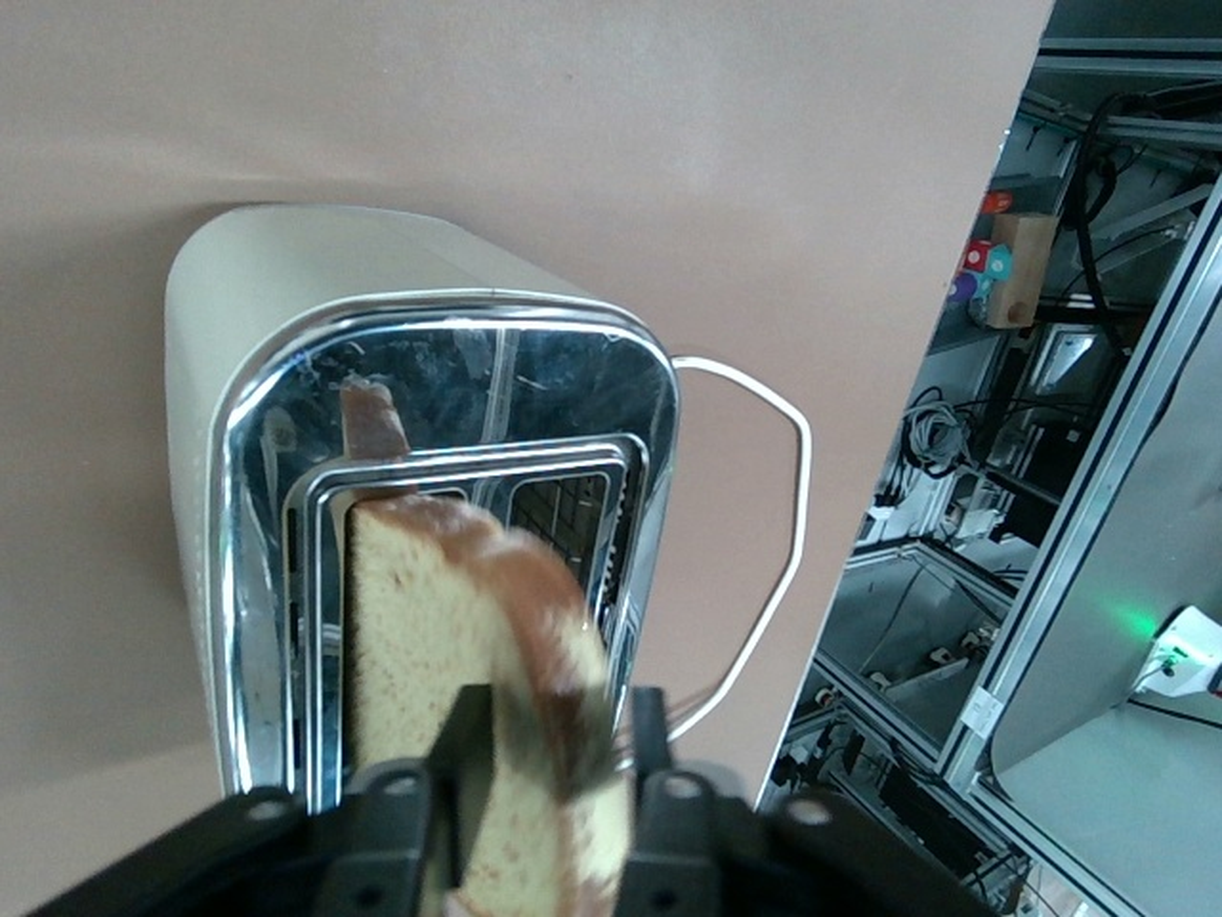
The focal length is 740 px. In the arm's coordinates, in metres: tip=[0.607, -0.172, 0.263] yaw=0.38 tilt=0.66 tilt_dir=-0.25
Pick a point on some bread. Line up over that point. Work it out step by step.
Bread: pixel (461, 600)
Going straight down, the gripper lands at: (567, 730)
Error right in the picture ≈ -0.010 m
Error up in the picture ≈ 0.022 m
Picture right, in the arm's axes = (cos(yaw), sin(yaw)) = (cos(0.38), sin(0.38)) = (0.929, 0.371)
Picture up, in the arm's axes = (-sin(yaw), cos(yaw)) = (-0.371, 0.929)
Move = error right × picture right + error up × picture up = -0.010 × (0.929, 0.371) + 0.022 × (-0.371, 0.929) = (-0.017, 0.017) m
Goal = tip + move = (0.607, -0.172) + (-0.017, 0.017) = (0.590, -0.155) m
Distance to move = √((-0.017)² + 0.017²) = 0.024 m
Lined up before the move (within 0.02 m)? 0.024 ≥ 0.02, so no
